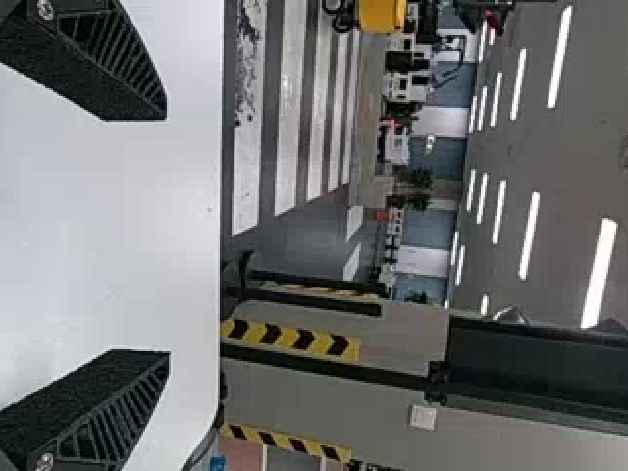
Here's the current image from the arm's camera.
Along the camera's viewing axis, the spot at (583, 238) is 4.100 meters out.
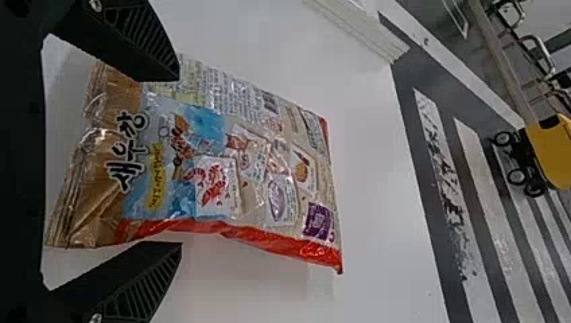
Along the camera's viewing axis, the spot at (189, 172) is 0.173 meters out.
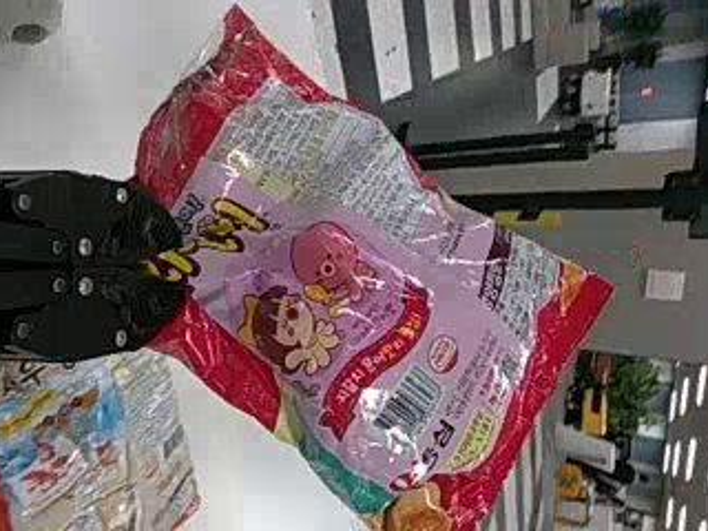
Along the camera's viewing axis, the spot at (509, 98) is 4.618 meters out.
